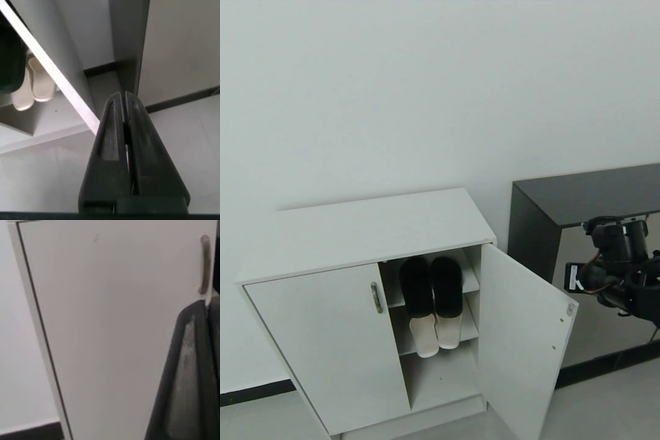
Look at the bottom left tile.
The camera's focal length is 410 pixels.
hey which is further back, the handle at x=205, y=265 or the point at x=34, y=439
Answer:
The point at x=34, y=439
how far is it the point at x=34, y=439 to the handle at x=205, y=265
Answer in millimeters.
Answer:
791 millimeters
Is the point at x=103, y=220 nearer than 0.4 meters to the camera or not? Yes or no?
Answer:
No
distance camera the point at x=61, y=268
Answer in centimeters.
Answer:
52 centimeters
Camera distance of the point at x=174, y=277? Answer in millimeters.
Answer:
570 millimeters
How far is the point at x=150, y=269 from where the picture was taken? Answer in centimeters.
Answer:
55 centimeters
